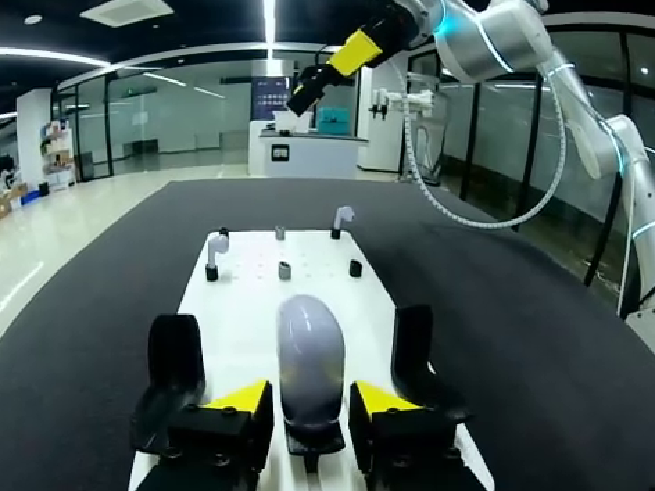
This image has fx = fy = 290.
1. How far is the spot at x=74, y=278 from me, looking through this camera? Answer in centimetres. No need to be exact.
The depth is 22 centimetres.
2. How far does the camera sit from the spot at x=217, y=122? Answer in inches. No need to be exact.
174 inches or so.
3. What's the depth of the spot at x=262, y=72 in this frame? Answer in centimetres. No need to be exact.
Estimated at 378 centimetres.
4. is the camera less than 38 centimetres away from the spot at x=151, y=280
yes
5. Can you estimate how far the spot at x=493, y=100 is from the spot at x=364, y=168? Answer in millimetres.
Somewhere around 2356 millimetres.
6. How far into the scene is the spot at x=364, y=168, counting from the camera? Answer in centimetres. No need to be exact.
That's 457 centimetres.
